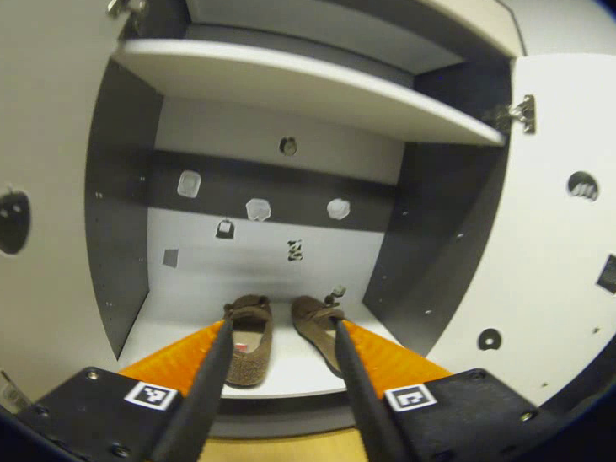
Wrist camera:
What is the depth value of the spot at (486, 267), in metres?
I'd say 0.324 m.
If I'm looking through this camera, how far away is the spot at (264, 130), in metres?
Roughly 0.413 m.
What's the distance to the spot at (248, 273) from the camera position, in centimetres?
Around 52.2 cm.
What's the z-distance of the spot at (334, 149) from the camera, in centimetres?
I'd say 46.2 cm.
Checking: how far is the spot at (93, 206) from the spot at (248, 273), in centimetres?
The distance is about 34.9 cm.
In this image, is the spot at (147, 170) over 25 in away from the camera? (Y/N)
N
